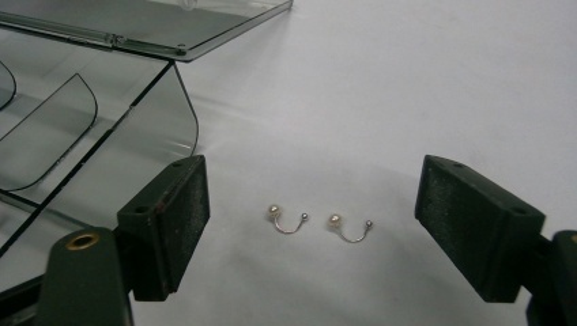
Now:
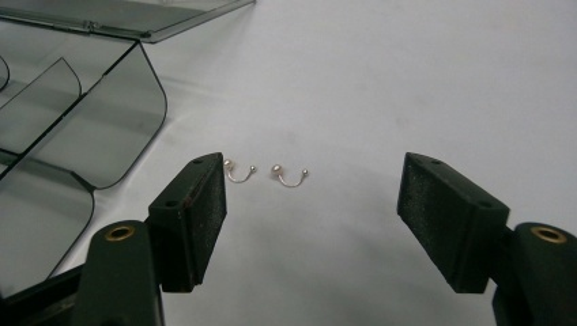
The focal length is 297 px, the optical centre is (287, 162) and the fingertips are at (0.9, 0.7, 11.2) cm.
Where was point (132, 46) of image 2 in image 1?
[166, 68]
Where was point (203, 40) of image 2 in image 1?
[234, 52]
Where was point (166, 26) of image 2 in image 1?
[202, 42]
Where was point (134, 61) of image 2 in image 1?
[166, 85]
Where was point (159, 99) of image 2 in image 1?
[190, 124]
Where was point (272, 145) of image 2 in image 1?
[325, 187]
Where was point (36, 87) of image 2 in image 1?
[49, 105]
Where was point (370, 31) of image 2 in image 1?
[427, 47]
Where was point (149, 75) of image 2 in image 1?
[181, 97]
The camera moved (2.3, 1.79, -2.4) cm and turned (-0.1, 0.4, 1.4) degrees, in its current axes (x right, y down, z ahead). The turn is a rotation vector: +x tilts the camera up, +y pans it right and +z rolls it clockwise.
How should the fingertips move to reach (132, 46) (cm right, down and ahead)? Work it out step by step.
In image 1: (166, 68)
Lens distortion: small
Without the rotation = (166, 68) rotated by (0.1, -0.4, -1.4) degrees = (161, 70)
Shift in x = 161 - 132 = 29 px
Pixels from centre = 161 - 287 = -126 px
Depth = (focal length × move right - pixels from centre × move ahead) / shift = (297 × 2.3 - (-126) × (-2.4)) / 29 = (683.1 - 302.4) / 29 = 380.7 / 29 = 13.1 cm
Right of the camera = (x - centre x) × depth / focal length = (132 - 287) × 13.1 / 297 = -6.8 cm
Down from the camera = (y - centre y) × depth / focal length = (46 - 162) × 13.1 / 297 = -5.1 cm
Offset = (right, down, depth) - fingertips = (-6.8, -5.1, 13.1) - (0.9, 0.7, 11.2) = (-7.7, -5.8, 1.9) cm
Between the fingers? no
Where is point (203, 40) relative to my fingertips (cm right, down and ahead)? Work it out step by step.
In image 1: (234, 52)
Lens distortion: small
Without the rotation = (234, 52) rotated by (0.1, -0.4, -1.4) degrees = (229, 53)
Shift in x = 229 - 203 = 26 px
Pixels from centre = 229 - 287 = -58 px
Depth = (focal length × move right - pixels from centre × move ahead) / shift = (297 × 2.3 - (-58) × (-2.4)) / 26 = (683.1 - 139.2) / 26 = 543.9 / 26 = 20.9 cm
Right of the camera = (x - centre x) × depth / focal length = (203 - 287) × 20.9 / 297 = -5.9 cm
Down from the camera = (y - centre y) × depth / focal length = (40 - 162) × 20.9 / 297 = -8.6 cm
Offset = (right, down, depth) - fingertips = (-5.9, -8.6, 20.9) - (0.9, 0.7, 11.2) = (-6.8, -9.3, 9.7) cm
Between the fingers? no
